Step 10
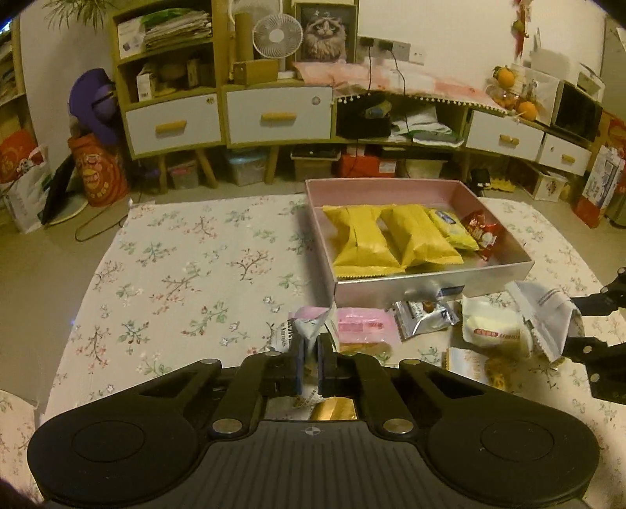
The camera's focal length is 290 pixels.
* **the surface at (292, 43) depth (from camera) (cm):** 81.9
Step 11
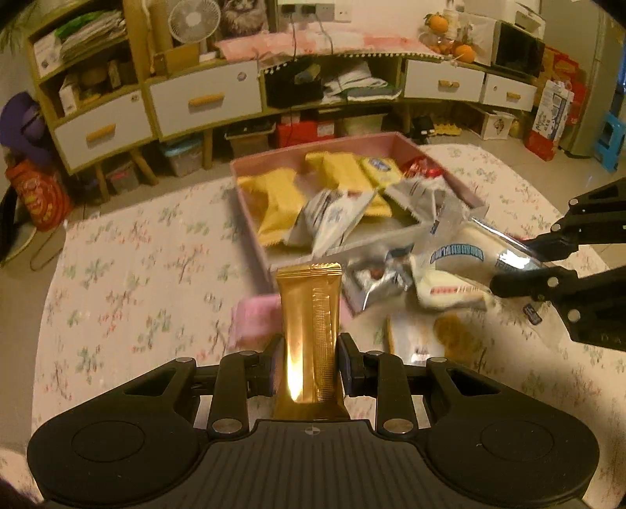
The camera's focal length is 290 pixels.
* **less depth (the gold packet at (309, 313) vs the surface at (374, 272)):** gold packet at (309, 313)
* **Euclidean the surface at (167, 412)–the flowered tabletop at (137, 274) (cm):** 29.0
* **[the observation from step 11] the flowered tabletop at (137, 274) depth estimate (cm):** 29.5
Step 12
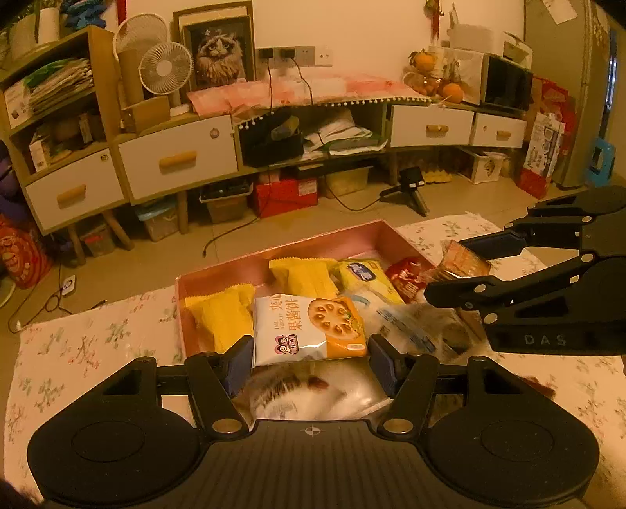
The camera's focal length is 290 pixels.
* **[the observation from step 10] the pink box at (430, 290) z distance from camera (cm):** 27.5
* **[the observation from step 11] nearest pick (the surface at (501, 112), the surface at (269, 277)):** surface at (269, 277)
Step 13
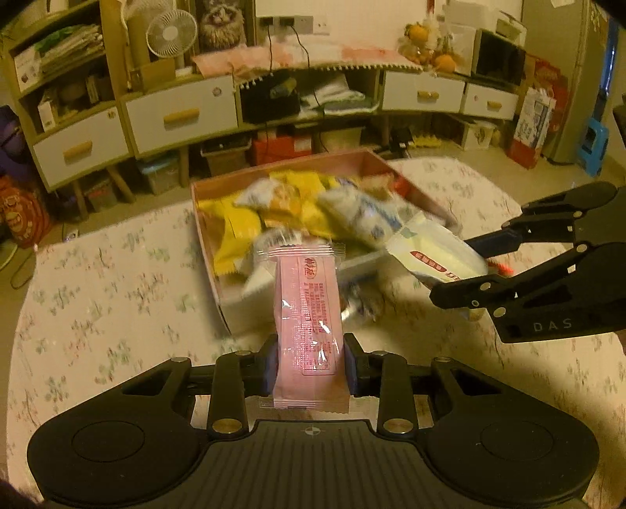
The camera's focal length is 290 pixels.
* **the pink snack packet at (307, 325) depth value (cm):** 14.5
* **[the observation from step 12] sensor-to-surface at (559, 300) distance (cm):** 8.6
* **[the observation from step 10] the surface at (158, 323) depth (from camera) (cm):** 27.3
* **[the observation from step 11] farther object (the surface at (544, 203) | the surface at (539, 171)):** surface at (539, 171)
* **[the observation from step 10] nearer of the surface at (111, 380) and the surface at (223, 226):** surface at (111, 380)
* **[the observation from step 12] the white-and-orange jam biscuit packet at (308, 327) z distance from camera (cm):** 15.5
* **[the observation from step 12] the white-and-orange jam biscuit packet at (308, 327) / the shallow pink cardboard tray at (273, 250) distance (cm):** 17.4
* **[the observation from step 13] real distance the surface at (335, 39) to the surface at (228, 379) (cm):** 141.6
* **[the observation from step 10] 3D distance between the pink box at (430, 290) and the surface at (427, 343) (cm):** 5.3
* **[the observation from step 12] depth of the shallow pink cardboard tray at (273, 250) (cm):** 31.6
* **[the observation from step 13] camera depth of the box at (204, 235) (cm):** 27.7
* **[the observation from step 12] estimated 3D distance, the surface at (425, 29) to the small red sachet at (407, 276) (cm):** 143.3
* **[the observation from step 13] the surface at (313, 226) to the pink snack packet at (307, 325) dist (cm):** 17.4
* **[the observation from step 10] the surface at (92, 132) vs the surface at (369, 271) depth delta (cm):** 54.0
